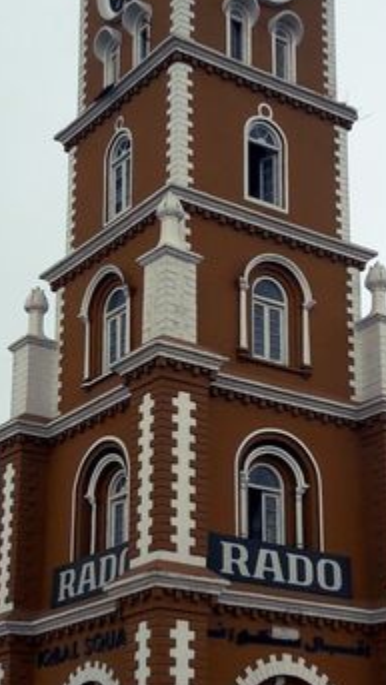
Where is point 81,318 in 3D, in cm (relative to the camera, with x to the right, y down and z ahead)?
(-262, -54, 3169)

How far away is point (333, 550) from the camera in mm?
28486

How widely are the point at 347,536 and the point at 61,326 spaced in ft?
28.6

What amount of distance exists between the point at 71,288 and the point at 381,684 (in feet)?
39.5

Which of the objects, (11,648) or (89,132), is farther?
(89,132)

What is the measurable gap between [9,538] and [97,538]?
252 centimetres

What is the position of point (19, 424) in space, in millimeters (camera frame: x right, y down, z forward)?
(-4007, 1902, 30954)

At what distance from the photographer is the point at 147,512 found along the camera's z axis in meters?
25.7

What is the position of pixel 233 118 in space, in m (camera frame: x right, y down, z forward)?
(0.94, -5.16, 31.52)

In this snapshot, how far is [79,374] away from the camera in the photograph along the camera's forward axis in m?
31.2

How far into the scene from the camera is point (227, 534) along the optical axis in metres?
26.7

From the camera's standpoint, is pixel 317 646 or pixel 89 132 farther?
pixel 89 132

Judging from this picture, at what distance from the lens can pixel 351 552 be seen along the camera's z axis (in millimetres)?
28806

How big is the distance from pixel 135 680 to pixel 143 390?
588 cm

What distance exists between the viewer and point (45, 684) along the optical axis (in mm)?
28428

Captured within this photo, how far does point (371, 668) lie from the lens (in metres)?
27.9

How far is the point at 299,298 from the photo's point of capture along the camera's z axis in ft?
101

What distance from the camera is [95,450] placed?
2921 cm

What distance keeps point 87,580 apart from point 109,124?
461 inches

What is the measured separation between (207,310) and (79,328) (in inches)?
163

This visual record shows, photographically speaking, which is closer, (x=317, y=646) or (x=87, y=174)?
(x=317, y=646)
